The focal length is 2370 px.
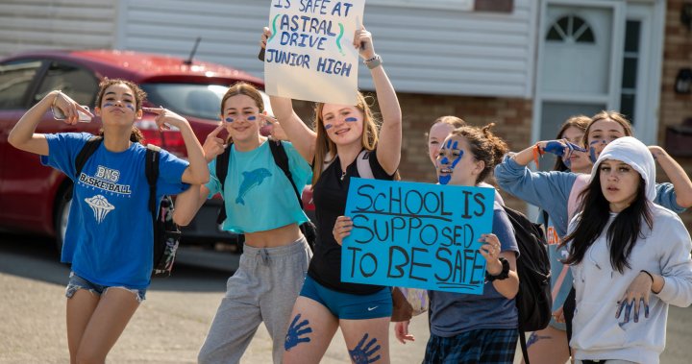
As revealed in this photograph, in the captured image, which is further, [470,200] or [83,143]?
[83,143]

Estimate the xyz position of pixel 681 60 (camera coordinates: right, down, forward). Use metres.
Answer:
(4.12, -1.50, 29.08)

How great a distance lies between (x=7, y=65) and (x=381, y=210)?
11983 millimetres

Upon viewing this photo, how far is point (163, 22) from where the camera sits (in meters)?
27.1

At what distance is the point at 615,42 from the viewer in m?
28.8

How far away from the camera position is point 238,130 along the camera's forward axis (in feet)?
37.6

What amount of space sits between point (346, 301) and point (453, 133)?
871mm

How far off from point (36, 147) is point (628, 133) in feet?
9.50

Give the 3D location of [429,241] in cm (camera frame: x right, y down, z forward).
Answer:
(34, 25, 983)

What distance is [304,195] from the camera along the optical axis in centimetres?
1759

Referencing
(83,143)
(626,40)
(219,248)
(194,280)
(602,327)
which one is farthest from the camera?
(626,40)

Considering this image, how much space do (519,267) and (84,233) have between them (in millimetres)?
2331

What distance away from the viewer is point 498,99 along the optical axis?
94.3 feet

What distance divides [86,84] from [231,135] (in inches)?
317

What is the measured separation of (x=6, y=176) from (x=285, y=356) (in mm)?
10316

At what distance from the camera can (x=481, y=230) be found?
9516 millimetres

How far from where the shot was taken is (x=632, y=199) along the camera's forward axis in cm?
979

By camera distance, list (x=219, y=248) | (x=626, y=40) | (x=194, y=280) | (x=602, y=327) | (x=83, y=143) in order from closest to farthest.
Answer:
1. (x=602, y=327)
2. (x=83, y=143)
3. (x=194, y=280)
4. (x=219, y=248)
5. (x=626, y=40)

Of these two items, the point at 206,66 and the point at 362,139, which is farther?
the point at 206,66

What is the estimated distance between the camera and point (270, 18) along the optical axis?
1102cm

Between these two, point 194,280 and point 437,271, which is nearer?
point 437,271

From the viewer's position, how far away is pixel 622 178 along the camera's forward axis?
9703 millimetres

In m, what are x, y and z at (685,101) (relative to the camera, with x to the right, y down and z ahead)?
(4.19, -0.99, 29.25)
